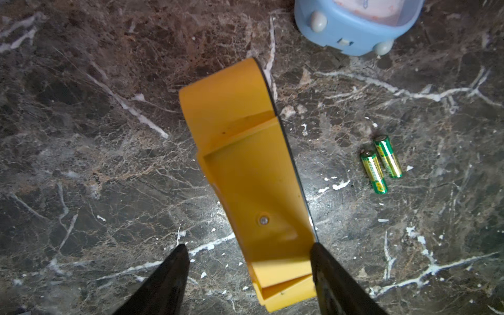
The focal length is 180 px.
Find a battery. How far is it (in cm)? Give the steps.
Pixel: (368, 155)
Endpoints: (366, 150), (381, 193)
Apparent size = sqrt((381 - 366)**2 + (193 - 150)**2) = 46 px
Physical size ~ 5.1 cm
Distance = focal length * physical size / apparent size = 180 * 5.1 / 46 = 20.0 cm
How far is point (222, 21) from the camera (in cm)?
16.1
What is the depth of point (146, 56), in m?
0.161
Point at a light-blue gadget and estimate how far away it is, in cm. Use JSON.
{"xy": [338, 26], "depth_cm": 13.2}
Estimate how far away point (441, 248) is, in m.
0.238
